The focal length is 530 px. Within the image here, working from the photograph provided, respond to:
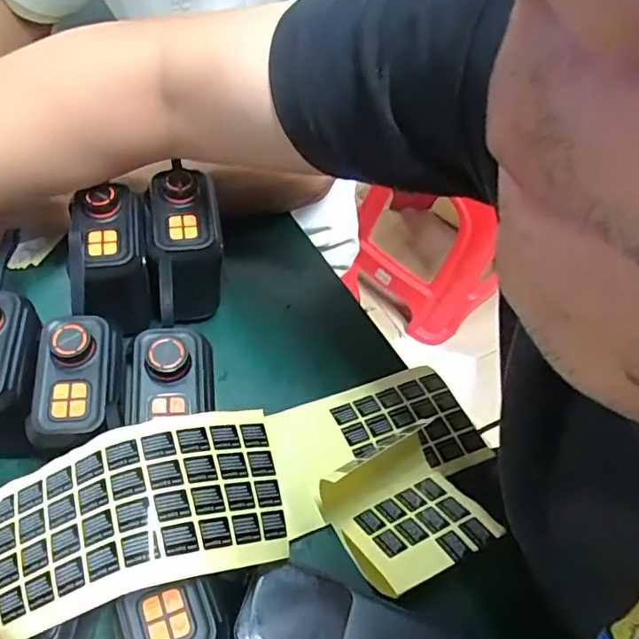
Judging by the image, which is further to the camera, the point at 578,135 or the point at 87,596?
the point at 87,596

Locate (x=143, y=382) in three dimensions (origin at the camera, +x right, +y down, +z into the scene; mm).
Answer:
(-107, 39, 305)

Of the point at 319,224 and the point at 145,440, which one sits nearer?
the point at 145,440

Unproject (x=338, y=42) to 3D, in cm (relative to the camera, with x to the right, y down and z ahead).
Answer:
(0.6, -13.5, 27.7)

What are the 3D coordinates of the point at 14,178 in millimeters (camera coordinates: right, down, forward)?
(-197, -91, 315)

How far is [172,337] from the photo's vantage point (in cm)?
31.1

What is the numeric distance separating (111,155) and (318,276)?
0.751 ft

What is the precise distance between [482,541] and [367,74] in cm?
28.2

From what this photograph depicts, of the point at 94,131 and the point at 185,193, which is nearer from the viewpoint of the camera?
the point at 94,131

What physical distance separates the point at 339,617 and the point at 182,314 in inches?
9.69

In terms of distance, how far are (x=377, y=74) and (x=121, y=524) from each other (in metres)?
0.25

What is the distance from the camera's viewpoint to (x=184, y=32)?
1.045 ft

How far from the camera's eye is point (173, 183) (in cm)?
38.2

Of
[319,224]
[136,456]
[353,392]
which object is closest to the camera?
[136,456]

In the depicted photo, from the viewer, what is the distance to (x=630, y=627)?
0.23 metres

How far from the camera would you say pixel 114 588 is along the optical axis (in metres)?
0.23

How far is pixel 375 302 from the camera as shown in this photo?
1407 mm

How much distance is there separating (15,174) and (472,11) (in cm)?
26.4

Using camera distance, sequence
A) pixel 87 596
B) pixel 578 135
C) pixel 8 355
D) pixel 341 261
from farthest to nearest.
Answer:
pixel 341 261
pixel 8 355
pixel 87 596
pixel 578 135

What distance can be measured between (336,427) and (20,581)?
232 millimetres

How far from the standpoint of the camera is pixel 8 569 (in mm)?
246

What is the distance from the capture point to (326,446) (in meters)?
0.39

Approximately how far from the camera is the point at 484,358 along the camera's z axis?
1.41 meters
